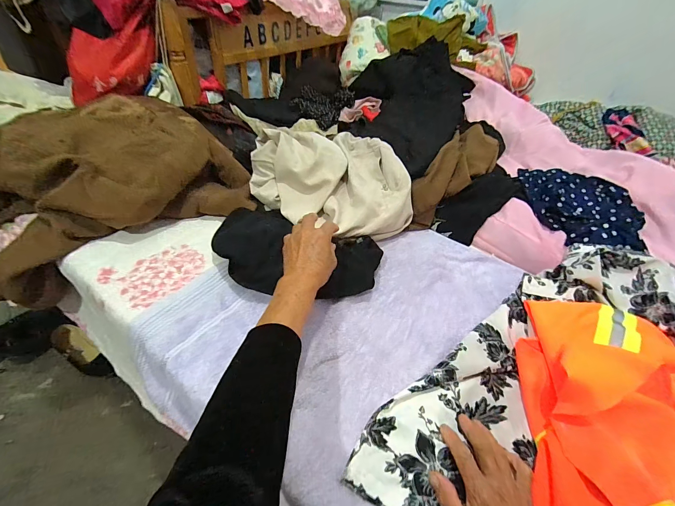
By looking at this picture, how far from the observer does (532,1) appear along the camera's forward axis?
1.60 meters

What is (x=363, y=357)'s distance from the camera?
0.46 meters

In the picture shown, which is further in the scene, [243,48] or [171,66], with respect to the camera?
[243,48]

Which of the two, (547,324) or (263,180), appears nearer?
(547,324)

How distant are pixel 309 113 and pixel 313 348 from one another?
763 mm

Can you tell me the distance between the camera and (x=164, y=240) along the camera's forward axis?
0.61 meters

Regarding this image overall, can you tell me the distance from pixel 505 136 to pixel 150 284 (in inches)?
37.17

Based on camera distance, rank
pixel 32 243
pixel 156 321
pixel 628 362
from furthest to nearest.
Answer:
pixel 32 243
pixel 156 321
pixel 628 362

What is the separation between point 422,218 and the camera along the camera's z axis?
2.257 ft

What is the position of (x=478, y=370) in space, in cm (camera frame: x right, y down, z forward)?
(20.6, 17.2, 44.8)

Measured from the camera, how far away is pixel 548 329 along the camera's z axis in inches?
19.12

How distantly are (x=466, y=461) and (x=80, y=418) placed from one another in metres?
1.02

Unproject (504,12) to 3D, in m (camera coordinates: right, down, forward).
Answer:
(0.955, -1.375, 1.749)

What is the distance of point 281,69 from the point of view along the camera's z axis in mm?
1195

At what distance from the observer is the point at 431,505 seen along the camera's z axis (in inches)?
13.84

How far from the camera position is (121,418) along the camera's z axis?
868 mm

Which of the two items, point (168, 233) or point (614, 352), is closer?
point (614, 352)

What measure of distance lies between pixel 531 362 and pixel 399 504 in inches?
10.81

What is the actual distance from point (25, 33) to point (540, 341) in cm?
155.1

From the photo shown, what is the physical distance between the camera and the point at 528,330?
520 millimetres

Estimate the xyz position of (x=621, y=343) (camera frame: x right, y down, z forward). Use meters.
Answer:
(0.403, 0.128, 0.434)

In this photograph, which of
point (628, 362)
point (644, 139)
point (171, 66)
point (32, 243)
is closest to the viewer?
point (628, 362)

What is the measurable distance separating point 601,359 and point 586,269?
0.19m
